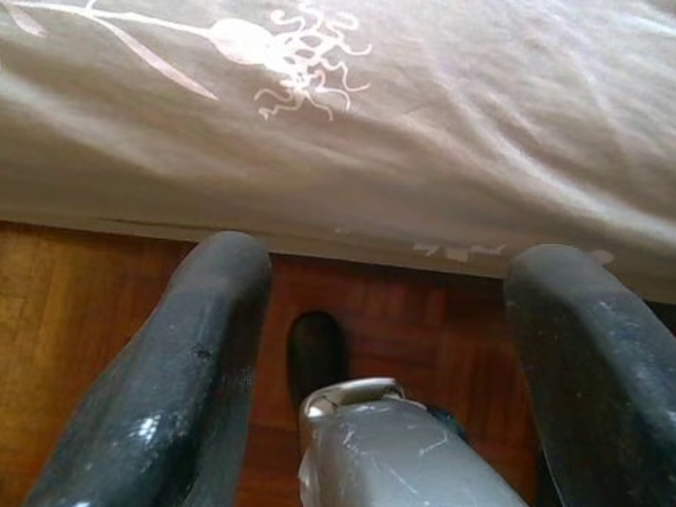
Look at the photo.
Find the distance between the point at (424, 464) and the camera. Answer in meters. Around 0.217m.
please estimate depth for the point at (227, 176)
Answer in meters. Around 0.261m.
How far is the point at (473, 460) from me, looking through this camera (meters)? Around 0.230m.
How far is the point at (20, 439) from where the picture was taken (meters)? Around 0.664m.
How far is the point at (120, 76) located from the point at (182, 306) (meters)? Around 0.207m.
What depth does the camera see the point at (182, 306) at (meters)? Around 0.072m.
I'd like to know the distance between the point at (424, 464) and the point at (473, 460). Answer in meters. Around 0.026m.
